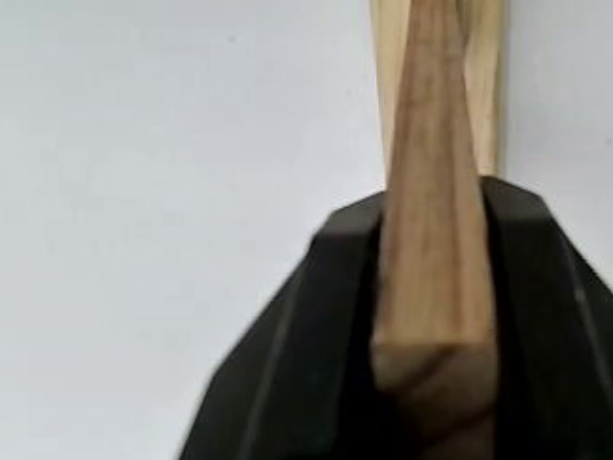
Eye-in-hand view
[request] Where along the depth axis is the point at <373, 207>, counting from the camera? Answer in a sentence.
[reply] The depth is 7.7 cm.
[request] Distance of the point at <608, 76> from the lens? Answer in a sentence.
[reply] The camera is 16.6 cm from the point at <608, 76>.
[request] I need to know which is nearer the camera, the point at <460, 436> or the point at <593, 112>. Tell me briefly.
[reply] The point at <460, 436>.
